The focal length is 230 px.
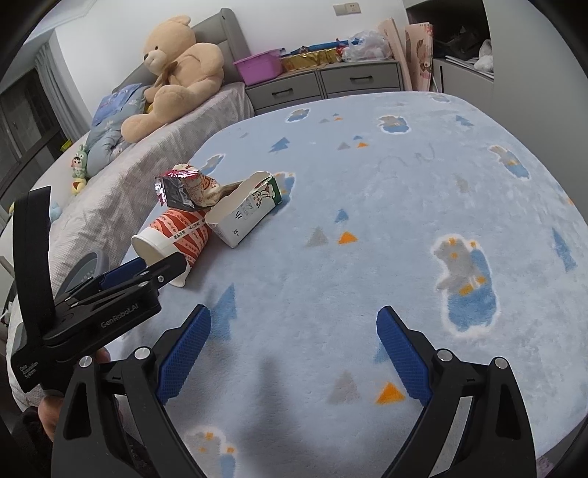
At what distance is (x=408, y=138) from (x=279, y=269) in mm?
266

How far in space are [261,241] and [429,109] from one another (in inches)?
16.53

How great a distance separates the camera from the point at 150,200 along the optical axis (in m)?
0.622

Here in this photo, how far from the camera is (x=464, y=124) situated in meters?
0.272

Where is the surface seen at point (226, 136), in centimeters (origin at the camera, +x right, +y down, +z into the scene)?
(-17.0, -27.3, 49.7)

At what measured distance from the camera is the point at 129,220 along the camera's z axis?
54.7 centimetres

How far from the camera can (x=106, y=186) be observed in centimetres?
49.6

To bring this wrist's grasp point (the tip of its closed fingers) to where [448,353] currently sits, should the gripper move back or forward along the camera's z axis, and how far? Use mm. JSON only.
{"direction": "back", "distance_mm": 63}

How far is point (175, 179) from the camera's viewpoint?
17.6 cm

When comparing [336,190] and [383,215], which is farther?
[336,190]

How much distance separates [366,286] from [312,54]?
59.71 inches

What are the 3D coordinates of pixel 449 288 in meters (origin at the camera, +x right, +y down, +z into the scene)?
(0.114, 0.031, 0.135)

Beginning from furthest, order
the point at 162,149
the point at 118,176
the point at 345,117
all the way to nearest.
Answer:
the point at 162,149, the point at 118,176, the point at 345,117

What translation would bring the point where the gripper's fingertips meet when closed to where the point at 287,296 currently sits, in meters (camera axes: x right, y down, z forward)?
(-0.006, 0.003, 0.045)

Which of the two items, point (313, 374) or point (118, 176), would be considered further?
point (118, 176)

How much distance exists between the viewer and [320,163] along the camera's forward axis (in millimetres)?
284

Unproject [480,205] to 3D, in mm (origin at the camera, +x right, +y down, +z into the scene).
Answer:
(188, -41, 168)

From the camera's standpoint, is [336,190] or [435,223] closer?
[435,223]

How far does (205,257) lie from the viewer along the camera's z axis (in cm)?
23.3

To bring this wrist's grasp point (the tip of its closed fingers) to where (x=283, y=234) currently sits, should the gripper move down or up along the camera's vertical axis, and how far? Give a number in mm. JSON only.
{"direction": "up", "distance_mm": 48}

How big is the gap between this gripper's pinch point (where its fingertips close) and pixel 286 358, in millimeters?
44

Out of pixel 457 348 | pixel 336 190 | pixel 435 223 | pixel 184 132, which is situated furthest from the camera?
pixel 184 132

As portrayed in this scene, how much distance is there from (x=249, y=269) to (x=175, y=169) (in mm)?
115

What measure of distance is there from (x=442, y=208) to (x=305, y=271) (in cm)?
14.5

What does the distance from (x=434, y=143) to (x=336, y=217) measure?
20.3 centimetres

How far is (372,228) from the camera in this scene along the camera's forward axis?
0.630 feet

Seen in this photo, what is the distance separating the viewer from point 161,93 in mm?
686
